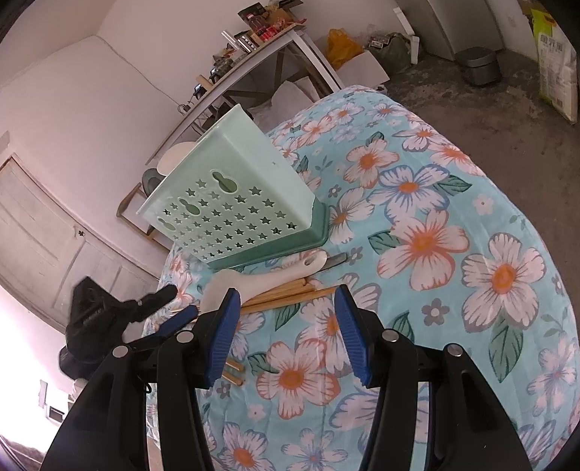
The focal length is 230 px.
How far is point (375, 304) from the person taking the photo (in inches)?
5.84

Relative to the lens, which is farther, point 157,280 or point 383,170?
point 157,280

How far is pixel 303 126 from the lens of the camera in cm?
37.3

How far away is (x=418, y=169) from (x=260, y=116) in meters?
1.422

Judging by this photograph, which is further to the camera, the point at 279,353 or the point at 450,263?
the point at 279,353

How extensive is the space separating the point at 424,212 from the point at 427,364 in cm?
13.0

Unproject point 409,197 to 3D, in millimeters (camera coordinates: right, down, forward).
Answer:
(101, -32, 175)

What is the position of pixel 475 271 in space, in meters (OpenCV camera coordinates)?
(0.120, 0.023, 0.112)

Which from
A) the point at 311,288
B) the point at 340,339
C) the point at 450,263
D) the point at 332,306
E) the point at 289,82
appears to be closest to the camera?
the point at 450,263

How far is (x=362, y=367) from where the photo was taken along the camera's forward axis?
69mm

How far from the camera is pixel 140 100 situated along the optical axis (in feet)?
5.769

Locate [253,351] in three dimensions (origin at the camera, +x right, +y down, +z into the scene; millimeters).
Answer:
(-33, 105, 187)

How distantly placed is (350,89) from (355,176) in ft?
0.942

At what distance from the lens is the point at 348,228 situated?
0.204 metres

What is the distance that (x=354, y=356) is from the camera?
79mm

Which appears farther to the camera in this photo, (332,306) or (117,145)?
(117,145)

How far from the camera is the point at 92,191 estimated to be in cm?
127.9

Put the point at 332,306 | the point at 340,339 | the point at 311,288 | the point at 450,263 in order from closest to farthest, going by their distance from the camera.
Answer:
the point at 450,263, the point at 340,339, the point at 332,306, the point at 311,288

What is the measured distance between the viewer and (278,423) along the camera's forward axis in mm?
129

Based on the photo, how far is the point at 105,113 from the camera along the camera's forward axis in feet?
4.645

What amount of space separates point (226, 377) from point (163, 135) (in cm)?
243.8

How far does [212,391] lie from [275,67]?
6.636 ft

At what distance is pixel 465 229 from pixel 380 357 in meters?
0.121
